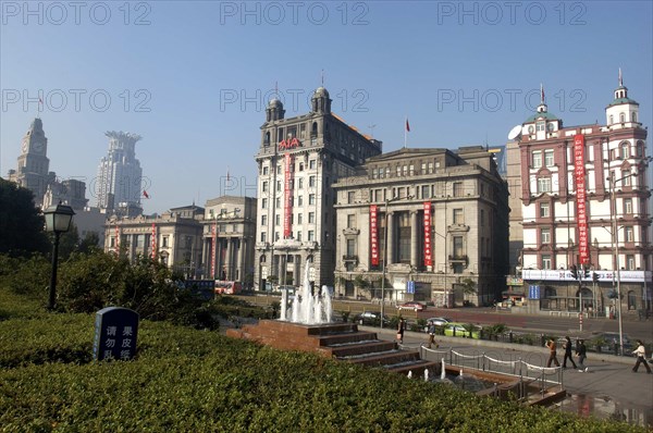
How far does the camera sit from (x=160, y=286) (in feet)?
52.0

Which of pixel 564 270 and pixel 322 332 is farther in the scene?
pixel 564 270

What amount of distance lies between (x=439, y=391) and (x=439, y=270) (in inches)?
2438

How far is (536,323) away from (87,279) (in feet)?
133

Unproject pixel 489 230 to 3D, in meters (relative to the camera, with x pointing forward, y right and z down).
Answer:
(70.12, 24.04, 2.01)

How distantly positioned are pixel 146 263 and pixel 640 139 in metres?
56.3

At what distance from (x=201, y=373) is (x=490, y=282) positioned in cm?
6889

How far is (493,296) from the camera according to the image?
233 ft

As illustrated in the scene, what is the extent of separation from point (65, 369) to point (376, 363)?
913cm

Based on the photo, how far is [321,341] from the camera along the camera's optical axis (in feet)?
47.6

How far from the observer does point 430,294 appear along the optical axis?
6700cm

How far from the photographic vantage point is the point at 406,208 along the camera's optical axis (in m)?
71.5

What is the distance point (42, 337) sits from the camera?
26.9ft

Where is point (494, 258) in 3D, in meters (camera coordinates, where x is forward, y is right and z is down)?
(74.25, 26.30, 6.55)

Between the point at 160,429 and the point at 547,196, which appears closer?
the point at 160,429

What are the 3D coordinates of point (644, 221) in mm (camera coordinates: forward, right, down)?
(51625, 34621, 533)

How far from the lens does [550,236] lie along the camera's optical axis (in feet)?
186

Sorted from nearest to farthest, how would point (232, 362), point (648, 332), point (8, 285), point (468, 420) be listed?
1. point (468, 420)
2. point (232, 362)
3. point (8, 285)
4. point (648, 332)

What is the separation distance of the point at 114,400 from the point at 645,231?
59481 mm

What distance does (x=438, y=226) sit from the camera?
6838cm

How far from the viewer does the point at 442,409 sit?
5926mm

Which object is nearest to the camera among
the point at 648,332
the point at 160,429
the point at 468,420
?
the point at 160,429
